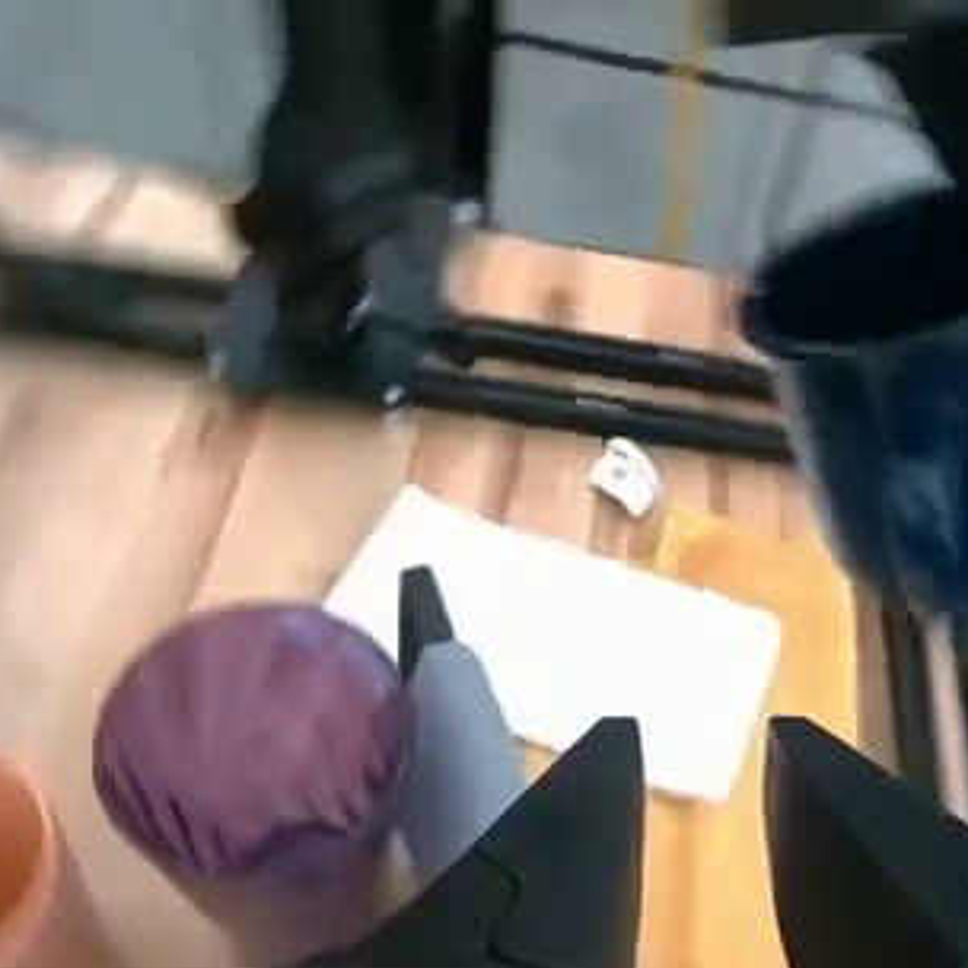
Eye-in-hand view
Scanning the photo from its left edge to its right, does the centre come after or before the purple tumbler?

after

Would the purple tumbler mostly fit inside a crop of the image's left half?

yes

